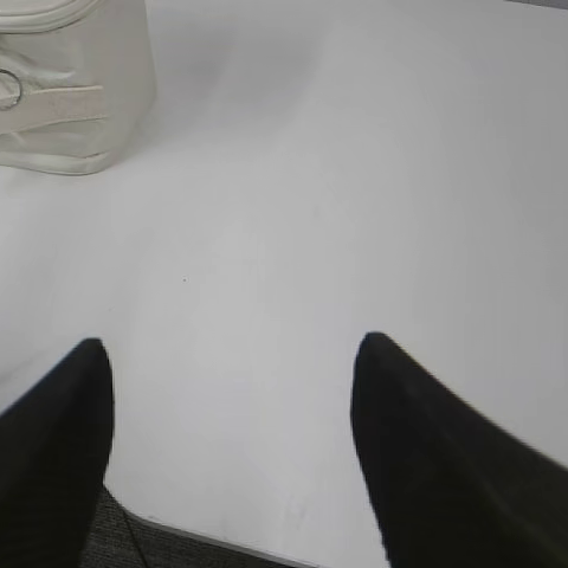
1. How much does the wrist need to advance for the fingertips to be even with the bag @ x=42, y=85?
I'd say 34.1 centimetres.
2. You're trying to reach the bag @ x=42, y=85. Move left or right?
Left!
